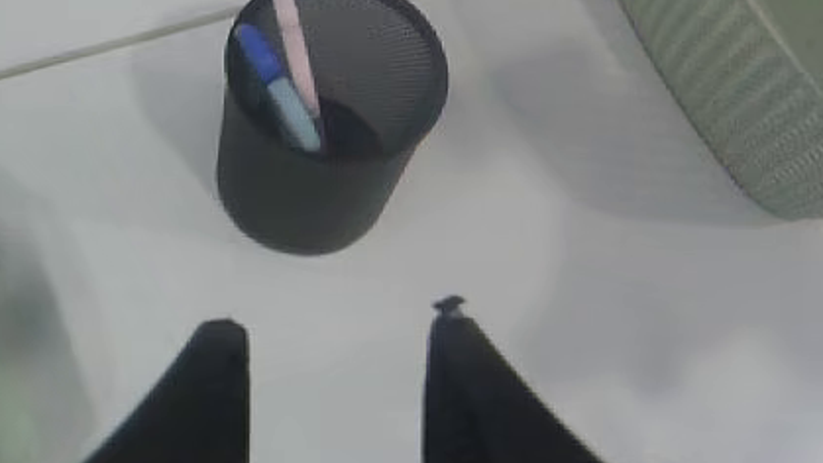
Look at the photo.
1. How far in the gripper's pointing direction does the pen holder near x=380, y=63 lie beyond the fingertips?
10.2 inches.
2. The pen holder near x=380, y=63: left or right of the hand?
Right.
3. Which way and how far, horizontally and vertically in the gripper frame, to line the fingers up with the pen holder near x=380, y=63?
0.7 inches to the right and 1.4 inches down.
